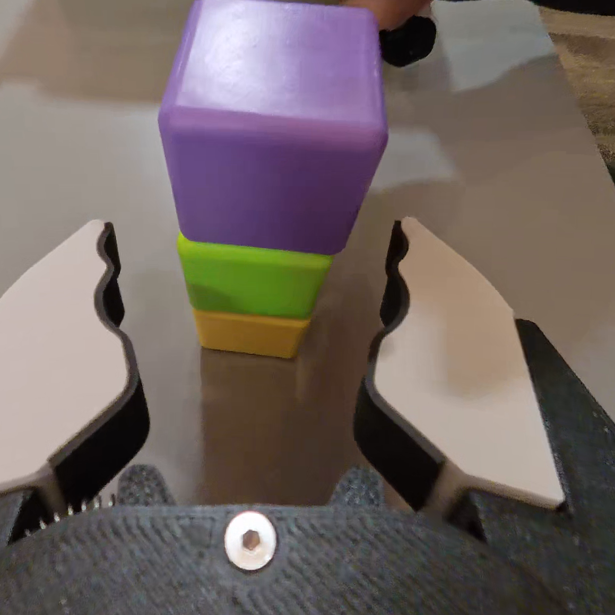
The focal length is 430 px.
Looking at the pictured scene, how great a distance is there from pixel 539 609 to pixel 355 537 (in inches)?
0.75

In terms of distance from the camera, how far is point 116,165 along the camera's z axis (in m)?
0.210

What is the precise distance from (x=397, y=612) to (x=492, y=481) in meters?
0.025

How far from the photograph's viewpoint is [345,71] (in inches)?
3.01

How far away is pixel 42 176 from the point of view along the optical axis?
0.201 metres

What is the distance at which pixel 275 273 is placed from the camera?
114mm

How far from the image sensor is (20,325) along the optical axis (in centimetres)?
8.0

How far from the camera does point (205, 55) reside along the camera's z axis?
74 mm

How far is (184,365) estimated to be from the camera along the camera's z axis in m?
0.177

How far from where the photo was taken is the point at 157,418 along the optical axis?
6.61 inches

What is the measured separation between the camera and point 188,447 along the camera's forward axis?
6.54 inches

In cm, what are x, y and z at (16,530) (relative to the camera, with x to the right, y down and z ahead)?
(-3.8, 2.8, 5.5)

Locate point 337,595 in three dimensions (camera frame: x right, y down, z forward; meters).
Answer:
(0.002, 0.030, 0.051)

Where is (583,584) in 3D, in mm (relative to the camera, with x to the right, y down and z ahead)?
(31, 31, 59)
